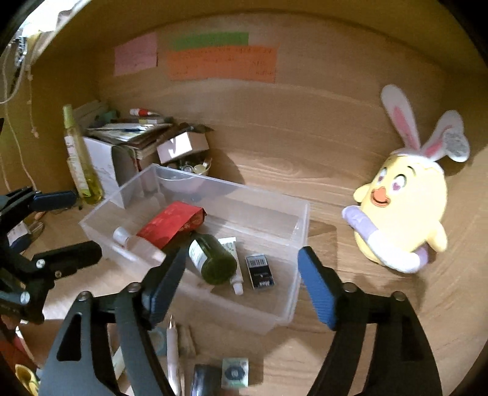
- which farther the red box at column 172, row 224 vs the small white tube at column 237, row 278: red box
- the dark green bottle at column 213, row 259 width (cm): 4
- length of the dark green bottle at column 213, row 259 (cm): 6
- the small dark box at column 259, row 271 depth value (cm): 22
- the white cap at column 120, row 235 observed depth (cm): 20
